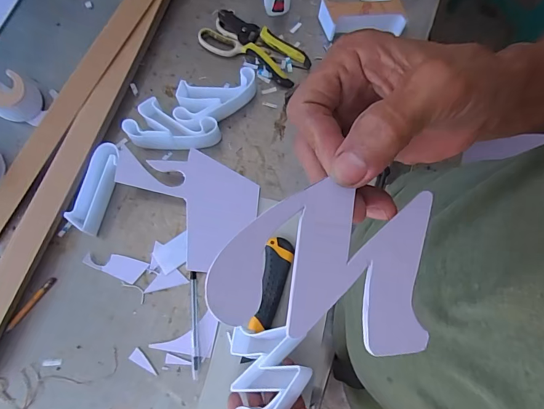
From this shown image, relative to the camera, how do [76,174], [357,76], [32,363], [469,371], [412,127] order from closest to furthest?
[412,127] → [357,76] → [469,371] → [32,363] → [76,174]

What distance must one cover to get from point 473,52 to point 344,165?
85 millimetres

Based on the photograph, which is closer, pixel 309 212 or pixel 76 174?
pixel 309 212

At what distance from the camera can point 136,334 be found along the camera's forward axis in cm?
49.2

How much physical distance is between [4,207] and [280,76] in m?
0.466

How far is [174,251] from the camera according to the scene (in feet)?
1.693

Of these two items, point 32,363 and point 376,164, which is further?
point 32,363

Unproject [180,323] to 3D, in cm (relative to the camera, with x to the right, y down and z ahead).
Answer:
(-12.5, 16.3, 49.5)

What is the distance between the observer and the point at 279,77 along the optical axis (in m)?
0.593

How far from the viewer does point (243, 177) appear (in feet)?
1.773

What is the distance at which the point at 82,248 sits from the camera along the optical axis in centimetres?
51.9

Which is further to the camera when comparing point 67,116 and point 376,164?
point 67,116

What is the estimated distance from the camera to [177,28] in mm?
624

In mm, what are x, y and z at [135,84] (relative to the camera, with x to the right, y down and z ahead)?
(-224, -197, 594)

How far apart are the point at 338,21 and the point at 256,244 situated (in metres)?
0.537

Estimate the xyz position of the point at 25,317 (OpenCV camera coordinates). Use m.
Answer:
(-0.337, 0.154, 0.494)

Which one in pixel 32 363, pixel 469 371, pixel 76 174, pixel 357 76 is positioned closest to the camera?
pixel 357 76

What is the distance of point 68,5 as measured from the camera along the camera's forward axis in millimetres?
632

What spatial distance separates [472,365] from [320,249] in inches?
6.61

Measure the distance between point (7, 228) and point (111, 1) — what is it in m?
0.421

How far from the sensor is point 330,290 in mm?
170

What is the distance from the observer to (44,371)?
47.8cm
